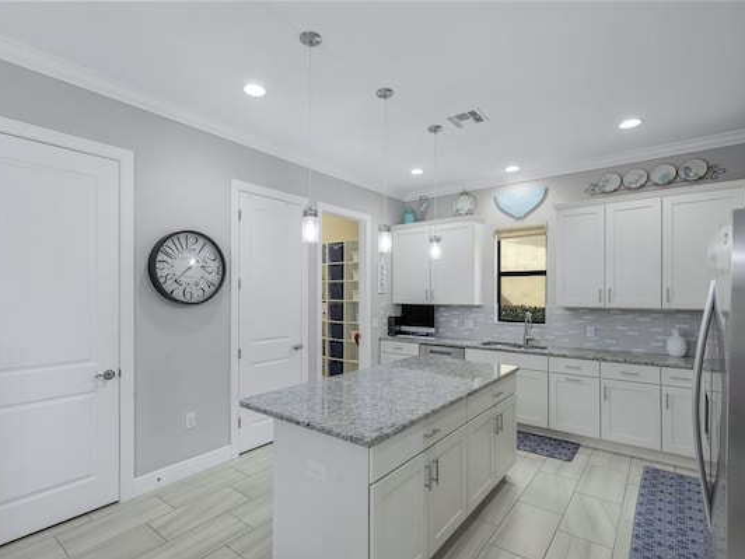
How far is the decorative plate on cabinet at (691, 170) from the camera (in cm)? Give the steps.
Edge pixels: (678, 169), (708, 169)
Actual size ~ 27.8 cm
Apparent size = 708 - 678 = 30 px
Focal length ~ 390 px
Depth = focal length * actual size / apparent size = 390 * 27.8 / 30 = 361.4 cm
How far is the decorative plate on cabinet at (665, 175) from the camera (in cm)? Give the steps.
Edge pixels: (649, 174), (677, 174)
Actual size ~ 27.1 cm
Apparent size = 677 - 649 = 28 px
Depth = focal length * actual size / apparent size = 390 * 27.1 / 28 = 377.5 cm
